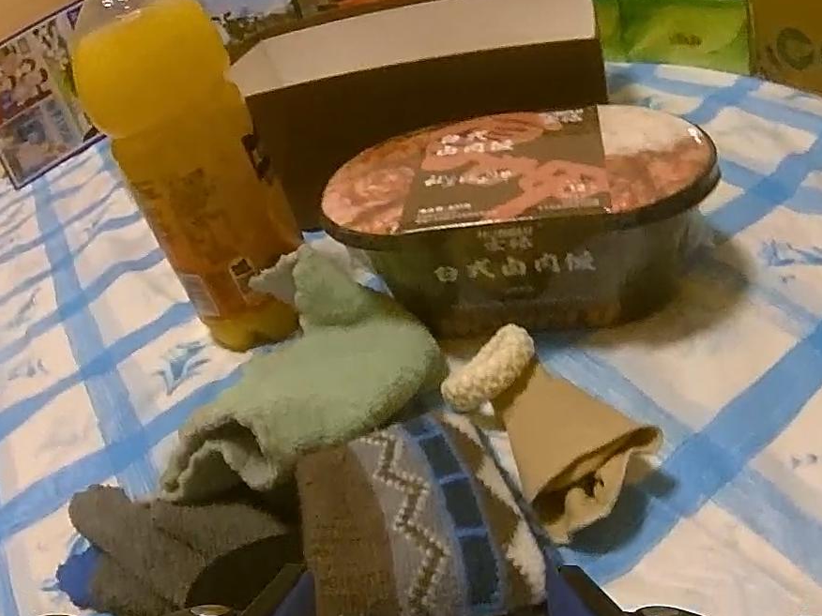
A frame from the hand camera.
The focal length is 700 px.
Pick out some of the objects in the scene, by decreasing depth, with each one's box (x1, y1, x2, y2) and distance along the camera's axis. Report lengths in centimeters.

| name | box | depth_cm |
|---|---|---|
| green fuzzy sock | [160, 247, 445, 503] | 34.6 |
| oval food container | [322, 105, 719, 337] | 30.5 |

